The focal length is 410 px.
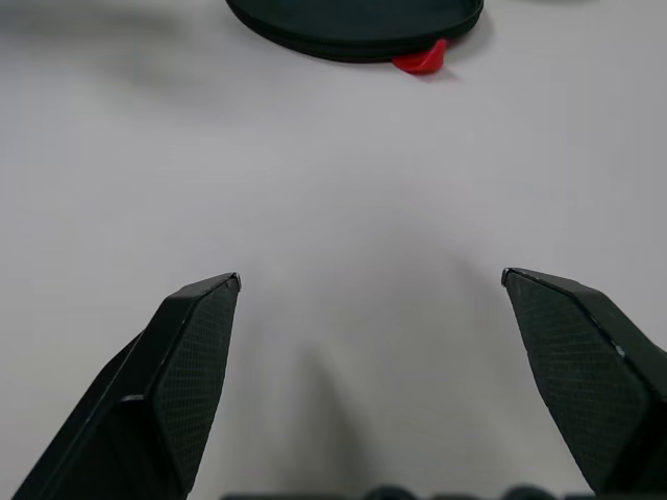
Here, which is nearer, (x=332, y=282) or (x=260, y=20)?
(x=332, y=282)

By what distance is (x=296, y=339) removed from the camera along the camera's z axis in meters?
0.14

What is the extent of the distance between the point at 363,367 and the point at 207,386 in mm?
74

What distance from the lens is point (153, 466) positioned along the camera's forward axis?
63mm

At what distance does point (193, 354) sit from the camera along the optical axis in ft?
0.23

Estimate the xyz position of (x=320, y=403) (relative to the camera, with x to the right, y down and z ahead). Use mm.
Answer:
(-3, 51, 135)

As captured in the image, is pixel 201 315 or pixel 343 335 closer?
pixel 201 315

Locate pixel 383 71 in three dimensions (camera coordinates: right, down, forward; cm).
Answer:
(3.3, -10.7, 24.4)

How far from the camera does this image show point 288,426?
0.13 metres

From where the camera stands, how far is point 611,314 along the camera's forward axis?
71 millimetres

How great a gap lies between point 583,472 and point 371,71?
227 millimetres

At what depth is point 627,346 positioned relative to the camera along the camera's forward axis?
64mm

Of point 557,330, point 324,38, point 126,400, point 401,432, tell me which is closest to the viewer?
point 126,400

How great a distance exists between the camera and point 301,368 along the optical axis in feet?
0.46

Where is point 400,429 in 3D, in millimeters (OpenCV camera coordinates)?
(23, 58, 131)

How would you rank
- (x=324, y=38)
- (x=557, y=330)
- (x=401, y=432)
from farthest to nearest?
(x=324, y=38) → (x=401, y=432) → (x=557, y=330)

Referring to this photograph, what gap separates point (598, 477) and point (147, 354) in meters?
0.08

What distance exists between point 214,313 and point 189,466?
29 millimetres

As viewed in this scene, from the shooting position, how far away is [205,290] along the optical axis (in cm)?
8.3

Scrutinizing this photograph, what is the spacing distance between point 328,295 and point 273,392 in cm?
4.0

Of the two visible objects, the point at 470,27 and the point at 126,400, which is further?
the point at 470,27

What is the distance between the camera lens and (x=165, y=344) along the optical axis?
0.215 ft

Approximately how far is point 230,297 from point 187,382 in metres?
0.03
